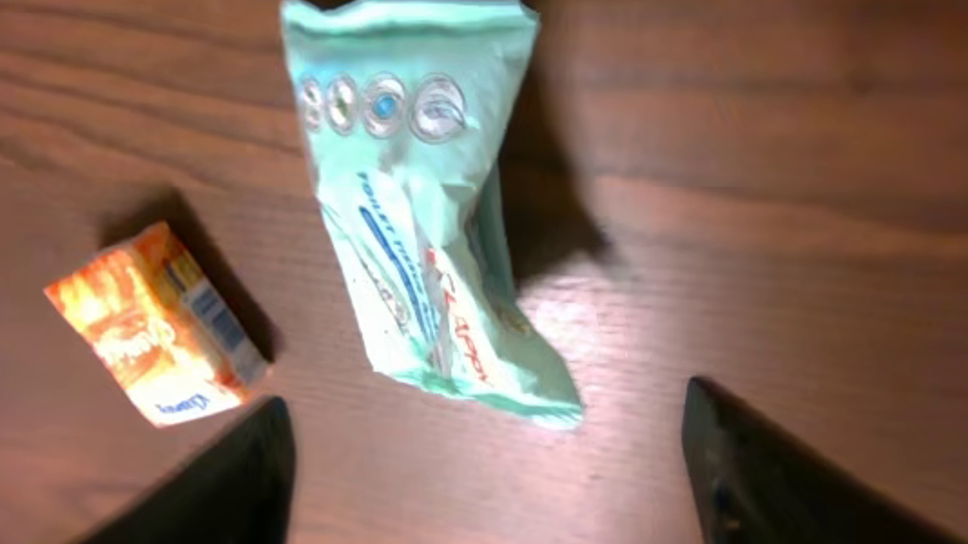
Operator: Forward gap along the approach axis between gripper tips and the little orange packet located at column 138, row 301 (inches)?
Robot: 4.2 in
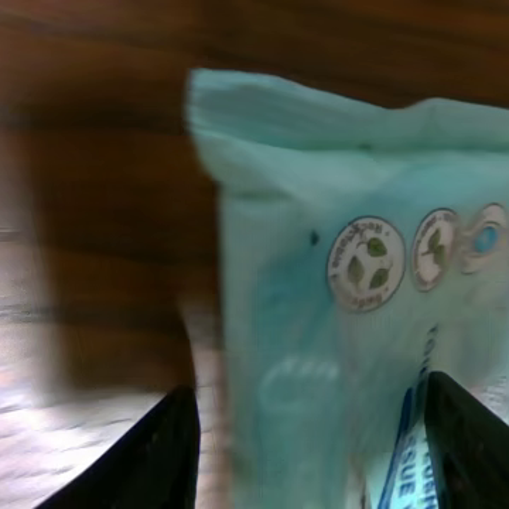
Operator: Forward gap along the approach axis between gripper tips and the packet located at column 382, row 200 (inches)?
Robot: 1.0 in
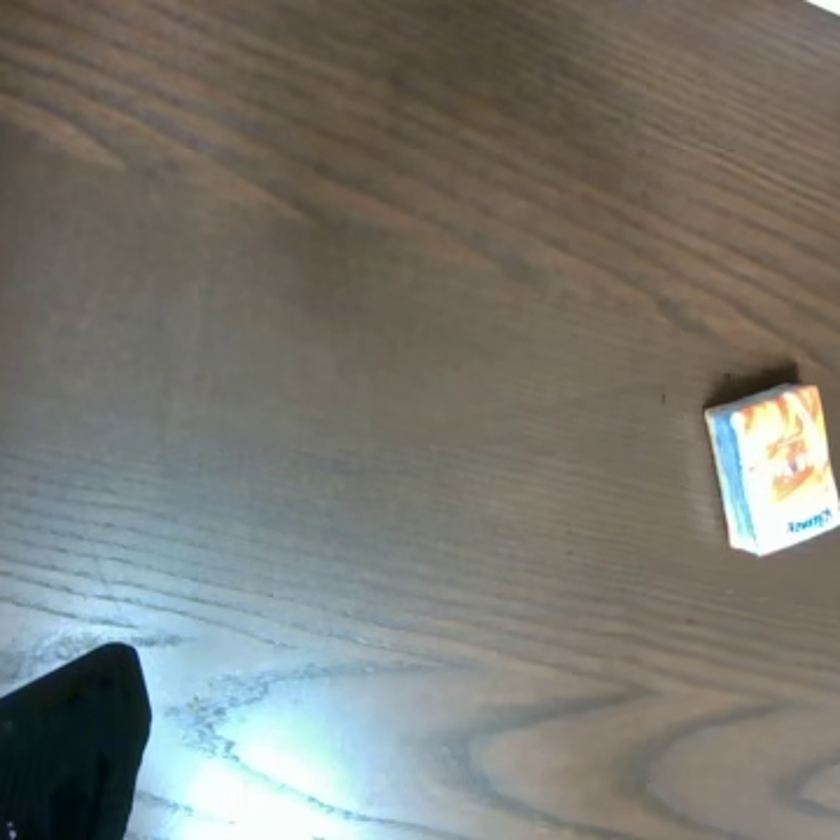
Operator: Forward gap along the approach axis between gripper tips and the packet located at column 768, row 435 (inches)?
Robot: 9.9 in
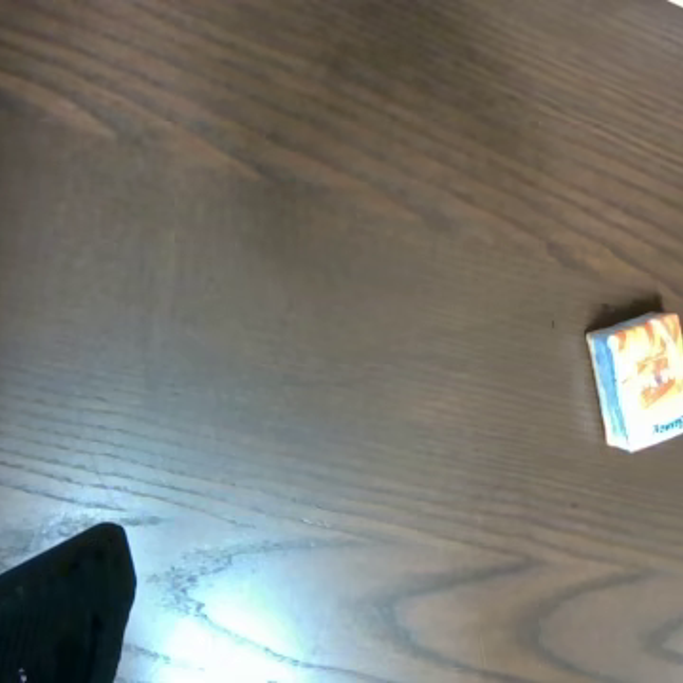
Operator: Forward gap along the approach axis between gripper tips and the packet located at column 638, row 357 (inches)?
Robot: 9.9 in
